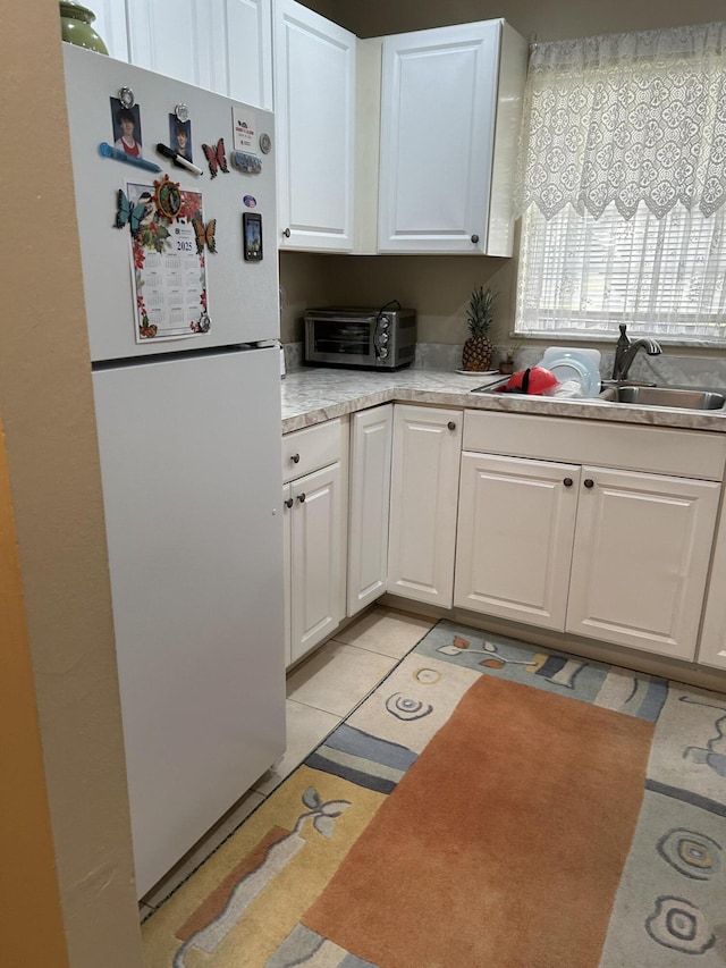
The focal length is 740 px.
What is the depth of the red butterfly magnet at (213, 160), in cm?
144.5
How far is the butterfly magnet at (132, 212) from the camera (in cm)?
127.1
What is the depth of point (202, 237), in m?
1.439
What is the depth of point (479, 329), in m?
3.057
